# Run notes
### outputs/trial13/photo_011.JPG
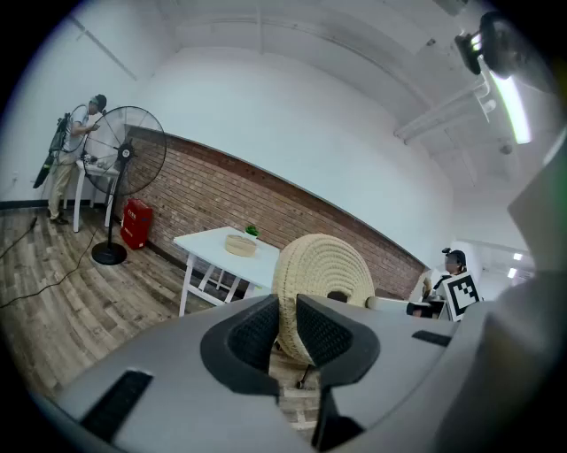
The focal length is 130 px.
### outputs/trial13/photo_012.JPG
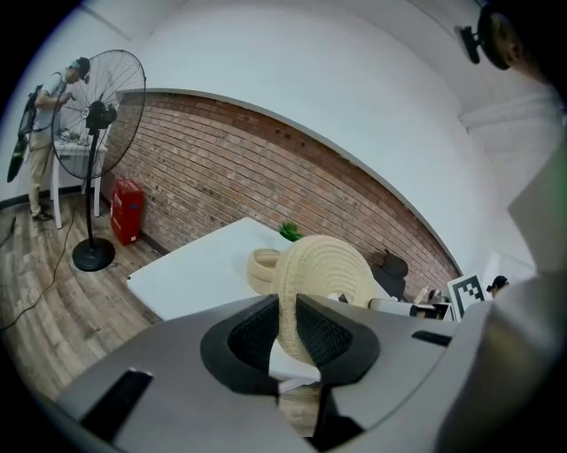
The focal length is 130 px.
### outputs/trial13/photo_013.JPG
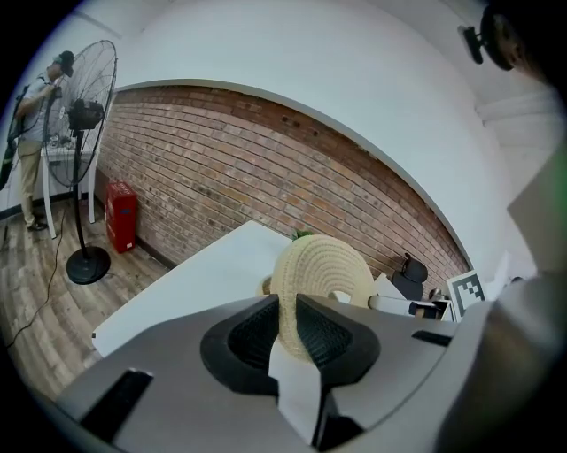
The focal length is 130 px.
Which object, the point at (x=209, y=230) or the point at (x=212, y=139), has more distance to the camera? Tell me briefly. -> Probably the point at (x=209, y=230).
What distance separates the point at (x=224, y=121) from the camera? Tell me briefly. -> Its depth is about 66 centimeters.
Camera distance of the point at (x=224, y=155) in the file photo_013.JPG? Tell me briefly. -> Estimated at 72 centimeters.
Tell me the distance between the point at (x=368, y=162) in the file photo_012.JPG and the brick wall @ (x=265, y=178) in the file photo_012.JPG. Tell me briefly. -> About 68 centimeters apart.
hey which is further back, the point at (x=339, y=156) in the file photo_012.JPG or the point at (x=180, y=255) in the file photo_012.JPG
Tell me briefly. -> The point at (x=339, y=156) in the file photo_012.JPG is further.
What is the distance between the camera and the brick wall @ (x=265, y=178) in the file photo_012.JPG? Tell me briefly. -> About 88 centimeters.
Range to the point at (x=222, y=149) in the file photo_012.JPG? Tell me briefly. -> The point at (x=222, y=149) in the file photo_012.JPG sits about 83 centimeters away.
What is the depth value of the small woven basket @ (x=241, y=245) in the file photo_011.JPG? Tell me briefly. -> I'd estimate 80 centimeters.
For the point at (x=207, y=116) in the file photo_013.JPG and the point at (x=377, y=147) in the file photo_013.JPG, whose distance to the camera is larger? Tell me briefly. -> My answer is the point at (x=207, y=116) in the file photo_013.JPG.
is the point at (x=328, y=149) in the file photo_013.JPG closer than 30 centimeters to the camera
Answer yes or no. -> no
